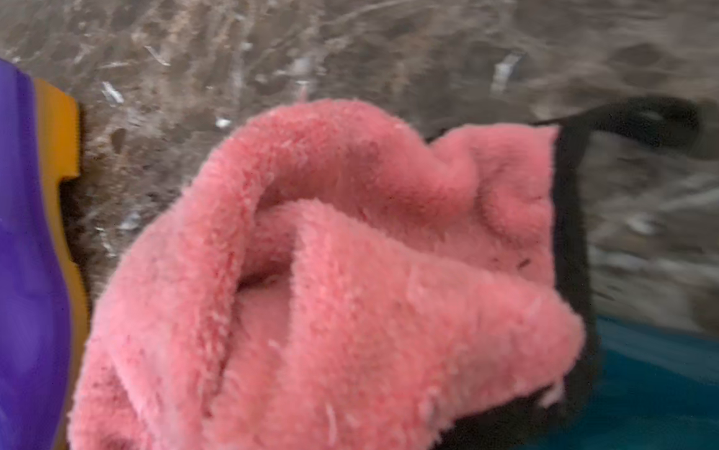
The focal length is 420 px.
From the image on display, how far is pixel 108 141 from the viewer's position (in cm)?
24.9

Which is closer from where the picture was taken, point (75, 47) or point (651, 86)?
point (651, 86)

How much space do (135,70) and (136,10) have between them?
0.043 m

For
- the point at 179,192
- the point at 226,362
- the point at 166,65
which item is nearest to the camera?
the point at 226,362

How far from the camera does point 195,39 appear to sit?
237 mm

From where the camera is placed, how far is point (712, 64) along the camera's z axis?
0.153m

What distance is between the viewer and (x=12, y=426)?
0.598ft

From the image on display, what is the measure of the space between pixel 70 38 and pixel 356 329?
341 mm

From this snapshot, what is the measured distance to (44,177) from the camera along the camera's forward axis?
0.225m

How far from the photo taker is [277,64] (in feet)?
0.695

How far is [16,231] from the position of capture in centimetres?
20.2

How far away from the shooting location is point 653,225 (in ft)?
0.490

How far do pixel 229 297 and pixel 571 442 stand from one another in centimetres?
11.5

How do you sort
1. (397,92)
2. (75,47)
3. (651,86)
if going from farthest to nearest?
(75,47), (397,92), (651,86)

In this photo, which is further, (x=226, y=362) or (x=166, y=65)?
(x=166, y=65)

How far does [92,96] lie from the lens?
0.865 feet

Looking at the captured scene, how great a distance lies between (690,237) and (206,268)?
14.6cm

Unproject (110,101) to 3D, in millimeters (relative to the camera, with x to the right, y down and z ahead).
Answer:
(-168, -78, 256)

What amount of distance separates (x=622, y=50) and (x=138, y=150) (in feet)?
0.781

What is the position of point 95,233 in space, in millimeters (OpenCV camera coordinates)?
(-168, 5, 239)

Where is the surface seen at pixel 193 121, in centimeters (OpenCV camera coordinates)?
(-9.5, -5.5, 22.5)

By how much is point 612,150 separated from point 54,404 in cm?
27.3

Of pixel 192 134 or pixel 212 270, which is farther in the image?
pixel 192 134
